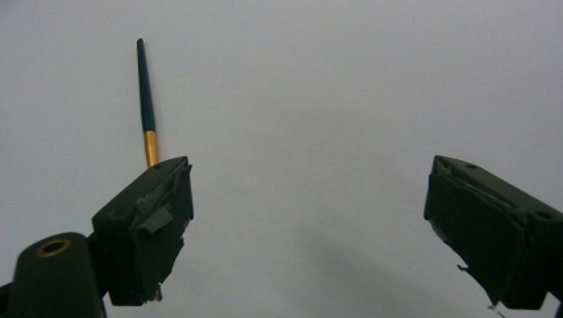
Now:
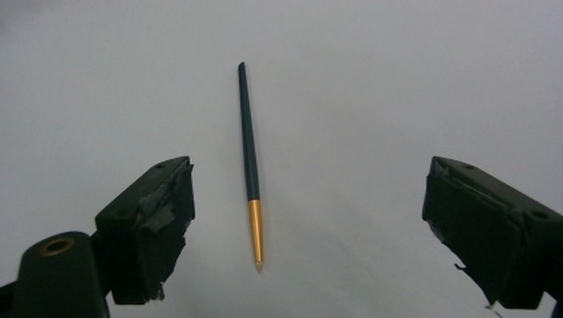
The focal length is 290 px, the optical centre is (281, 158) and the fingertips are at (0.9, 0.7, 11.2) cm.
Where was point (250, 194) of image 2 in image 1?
[145, 128]
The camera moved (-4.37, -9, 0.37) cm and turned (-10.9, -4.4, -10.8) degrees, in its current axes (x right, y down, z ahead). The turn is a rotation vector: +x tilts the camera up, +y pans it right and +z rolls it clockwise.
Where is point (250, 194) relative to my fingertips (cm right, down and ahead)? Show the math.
Same point in image 1: (145, 128)
Lens distortion: small
Without the rotation = (145, 128) rotated by (10.9, 4.4, 10.8) degrees = (179, 49)
Parallax in y = 49 - 194 = -145 px
Pixels from centre = 49 - 158 = -109 px
Depth = (focal length * move down - pixels from centre * move ahead) / parallax = (290 * (-9) - (-109) * 0.37) / (-145) = (-2610 - (-40.33)) / (-145) = -2569.67 / (-145) = 17.7 cm
Right of the camera = (x - centre x) * depth / focal length = (250 - 281) * 17.7 / 290 = -1.9 cm
Down from the camera = (y - centre y) * depth / focal length = (194 - 158) * 17.7 / 290 = 2.2 cm
From the fingertips = (right, down, depth) - fingertips = (-1.9, 2.2, 17.7) - (0.9, 0.7, 11.2) = (-2.8, 1.5, 6.5) cm
If I closed now, would that point be between the fingertips? no
